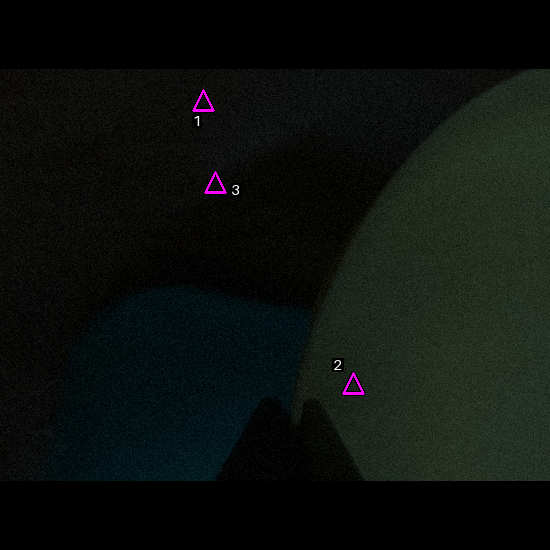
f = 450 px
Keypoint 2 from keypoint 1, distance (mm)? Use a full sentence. Keypoint 1 lies at a distance from keypoint 2 of about 174 mm.
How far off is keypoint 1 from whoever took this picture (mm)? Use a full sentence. From the viewpoint of this photo, keypoint 1 is 225 mm away.
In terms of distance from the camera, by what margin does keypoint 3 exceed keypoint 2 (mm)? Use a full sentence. Taking keypoint 2 as the reference, keypoint 3 is farther away by 124 mm.
